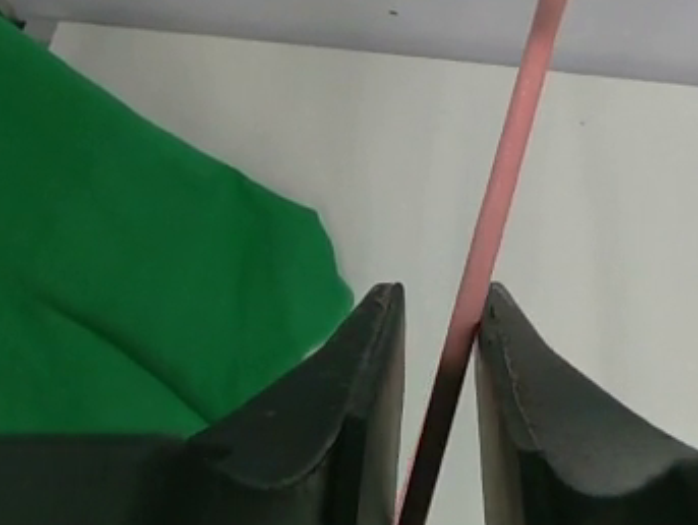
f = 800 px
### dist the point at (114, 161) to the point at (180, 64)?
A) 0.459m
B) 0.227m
B) 0.227m

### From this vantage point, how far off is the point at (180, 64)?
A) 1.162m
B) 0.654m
B) 0.654m

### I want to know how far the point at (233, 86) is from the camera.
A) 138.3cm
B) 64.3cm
B) 64.3cm

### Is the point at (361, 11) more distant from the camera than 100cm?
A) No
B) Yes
A) No

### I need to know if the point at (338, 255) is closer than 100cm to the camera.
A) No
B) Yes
B) Yes

